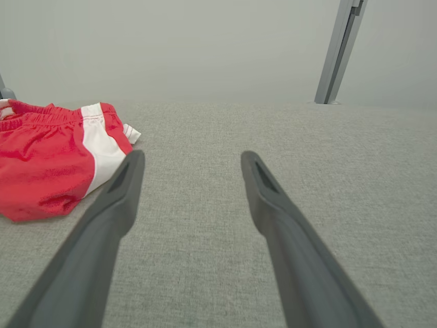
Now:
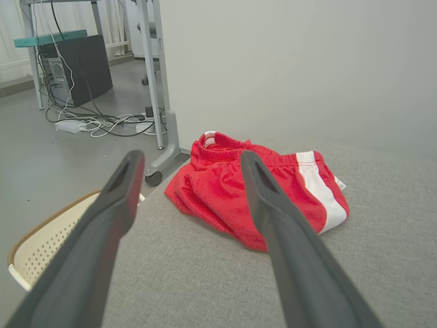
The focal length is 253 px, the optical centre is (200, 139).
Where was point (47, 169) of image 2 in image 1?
out of view
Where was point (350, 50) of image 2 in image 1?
[177, 5]
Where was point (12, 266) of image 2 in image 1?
out of view
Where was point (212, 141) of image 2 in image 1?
[9, 111]
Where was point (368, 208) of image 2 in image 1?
[160, 151]
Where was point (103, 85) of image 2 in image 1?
out of view
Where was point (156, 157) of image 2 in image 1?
hidden
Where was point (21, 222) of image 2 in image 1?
out of view
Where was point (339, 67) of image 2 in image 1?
[171, 24]
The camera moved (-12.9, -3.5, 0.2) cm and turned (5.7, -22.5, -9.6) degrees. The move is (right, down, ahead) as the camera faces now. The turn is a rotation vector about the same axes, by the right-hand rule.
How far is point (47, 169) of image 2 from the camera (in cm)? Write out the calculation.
In image 1: out of view, so can't triangulate
Depth by eye ≈ 114.6 cm
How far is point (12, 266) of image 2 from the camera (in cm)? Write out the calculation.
In image 1: out of view, so can't triangulate
Depth by eye ≈ 49.8 cm
